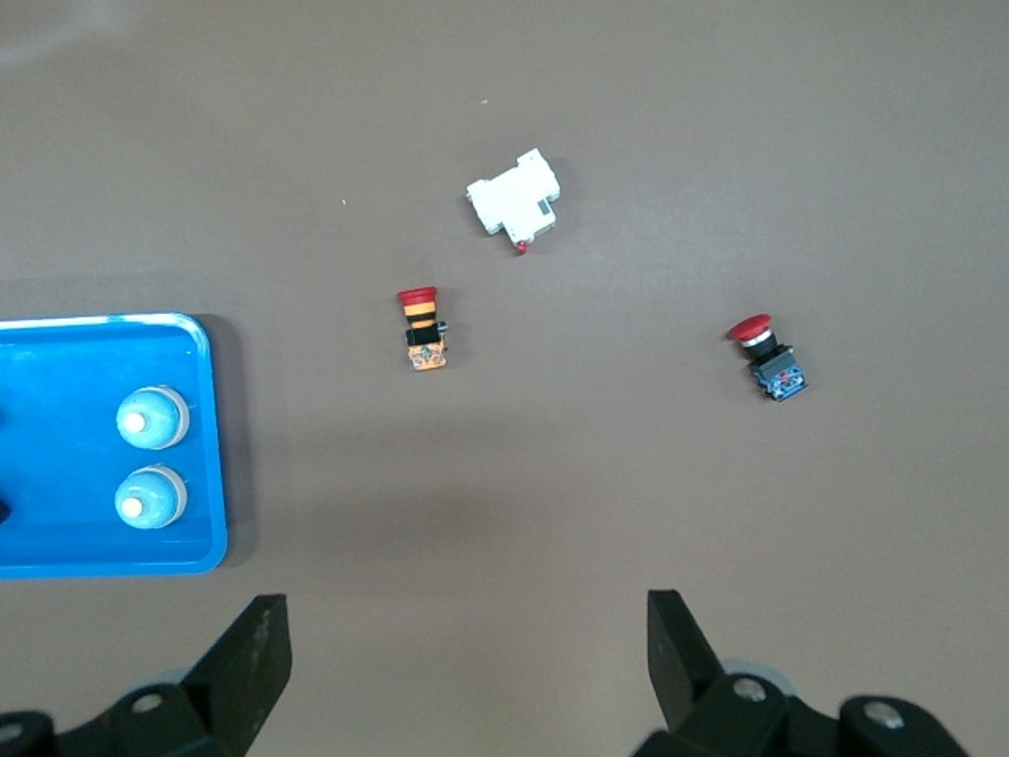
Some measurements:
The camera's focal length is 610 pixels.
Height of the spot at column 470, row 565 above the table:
0.0 centimetres.
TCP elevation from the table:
44.4 centimetres.
